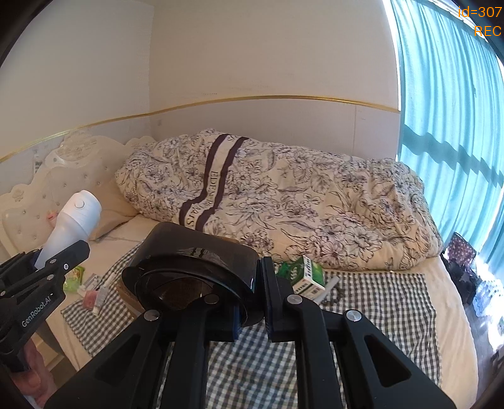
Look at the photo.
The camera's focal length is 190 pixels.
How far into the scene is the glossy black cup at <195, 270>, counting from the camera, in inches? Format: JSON {"result_in": 3.1}
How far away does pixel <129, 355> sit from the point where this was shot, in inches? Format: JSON {"result_in": 1.7}
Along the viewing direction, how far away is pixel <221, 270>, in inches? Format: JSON {"result_in": 3.4}
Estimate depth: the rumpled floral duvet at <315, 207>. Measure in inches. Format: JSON {"result_in": 28.3}
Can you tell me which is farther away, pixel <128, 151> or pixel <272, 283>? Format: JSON {"result": "pixel <128, 151>"}
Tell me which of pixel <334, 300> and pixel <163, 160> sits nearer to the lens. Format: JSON {"result": "pixel <334, 300>"}
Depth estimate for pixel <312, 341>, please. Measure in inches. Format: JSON {"result_in": 2.0}
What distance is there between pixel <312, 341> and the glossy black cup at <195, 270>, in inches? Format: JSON {"result_in": 2.2}
